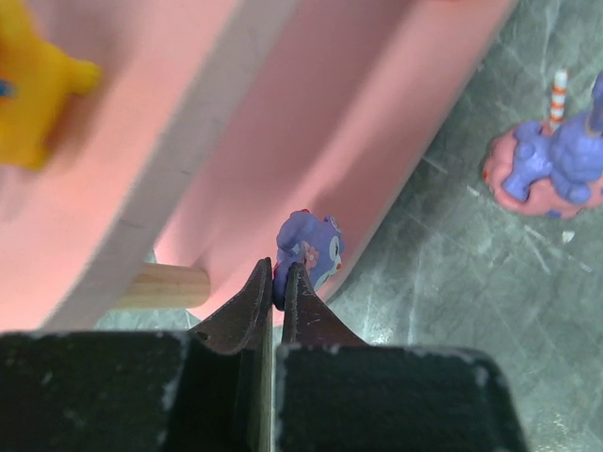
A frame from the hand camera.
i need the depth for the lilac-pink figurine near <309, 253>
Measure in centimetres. Roughly 16.0 cm.
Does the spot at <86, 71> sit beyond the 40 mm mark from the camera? Yes.
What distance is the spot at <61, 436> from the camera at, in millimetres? Roughly 29 mm.
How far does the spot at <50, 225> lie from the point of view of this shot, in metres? Roughly 0.089 m.
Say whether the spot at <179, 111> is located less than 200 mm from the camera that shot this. Yes.
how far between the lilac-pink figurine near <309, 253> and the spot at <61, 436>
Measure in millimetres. Roughly 133 mm.
